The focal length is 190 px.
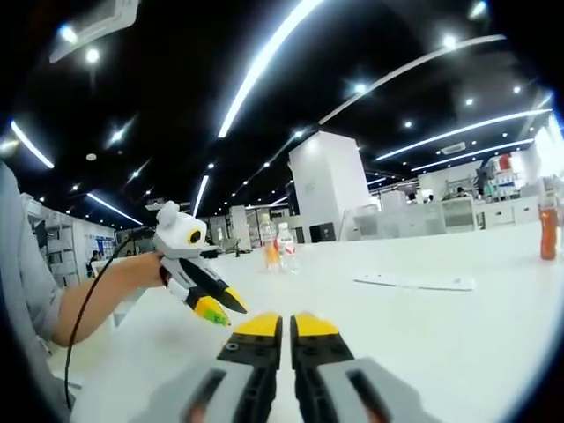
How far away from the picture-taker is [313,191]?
3.373 metres

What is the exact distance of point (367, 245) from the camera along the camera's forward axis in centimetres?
92.1

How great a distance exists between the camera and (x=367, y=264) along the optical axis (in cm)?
54.5

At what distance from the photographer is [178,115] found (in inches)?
84.38

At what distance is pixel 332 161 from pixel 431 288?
3.132 m

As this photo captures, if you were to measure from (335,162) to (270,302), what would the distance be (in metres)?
3.144

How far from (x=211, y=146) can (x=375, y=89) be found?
321.6 centimetres

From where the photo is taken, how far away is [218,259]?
1391 millimetres

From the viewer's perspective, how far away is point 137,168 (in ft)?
10.121

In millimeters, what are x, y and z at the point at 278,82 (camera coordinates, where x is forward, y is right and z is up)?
(2023, -77, 1984)

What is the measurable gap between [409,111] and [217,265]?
415.2 cm

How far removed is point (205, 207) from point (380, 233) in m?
5.371

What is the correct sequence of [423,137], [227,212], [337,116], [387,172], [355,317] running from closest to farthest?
[355,317] → [337,116] → [423,137] → [387,172] → [227,212]

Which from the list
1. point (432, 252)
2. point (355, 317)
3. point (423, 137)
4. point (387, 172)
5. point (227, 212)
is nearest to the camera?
point (355, 317)

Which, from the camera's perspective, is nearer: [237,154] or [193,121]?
[193,121]

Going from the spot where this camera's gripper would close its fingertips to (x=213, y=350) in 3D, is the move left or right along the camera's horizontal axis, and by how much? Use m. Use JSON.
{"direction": "left", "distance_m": 0.112}

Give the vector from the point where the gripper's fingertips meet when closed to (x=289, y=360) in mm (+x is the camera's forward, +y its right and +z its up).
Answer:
(49, -5, -105)

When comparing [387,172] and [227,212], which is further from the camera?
[227,212]

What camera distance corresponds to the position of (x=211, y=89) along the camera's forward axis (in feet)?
6.119

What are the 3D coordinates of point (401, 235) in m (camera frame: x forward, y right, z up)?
(1.003, 0.735, -0.067)

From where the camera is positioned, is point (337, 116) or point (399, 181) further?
point (399, 181)

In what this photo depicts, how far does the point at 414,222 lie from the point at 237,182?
16.201ft

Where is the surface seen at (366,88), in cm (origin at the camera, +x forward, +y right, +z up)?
(198.6, 119.9, 200.7)

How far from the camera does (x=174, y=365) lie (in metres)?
0.158

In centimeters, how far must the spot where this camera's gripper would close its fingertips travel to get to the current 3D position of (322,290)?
30.7

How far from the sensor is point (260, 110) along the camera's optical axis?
2.589 m

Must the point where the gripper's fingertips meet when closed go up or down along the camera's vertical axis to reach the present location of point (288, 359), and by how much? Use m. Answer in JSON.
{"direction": "down", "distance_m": 0.105}
